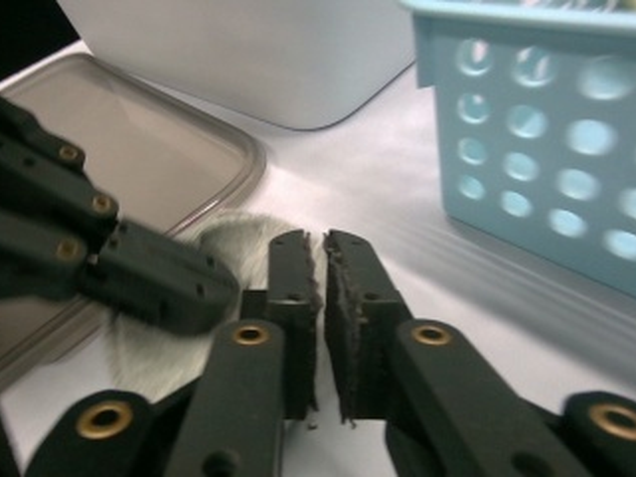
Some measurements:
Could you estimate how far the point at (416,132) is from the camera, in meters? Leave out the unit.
0.210
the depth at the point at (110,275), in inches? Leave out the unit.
4.5
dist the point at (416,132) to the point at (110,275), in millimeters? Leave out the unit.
153
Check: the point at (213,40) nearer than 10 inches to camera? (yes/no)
Yes
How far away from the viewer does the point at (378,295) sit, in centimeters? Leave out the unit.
7.8
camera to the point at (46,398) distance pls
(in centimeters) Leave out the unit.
15.1
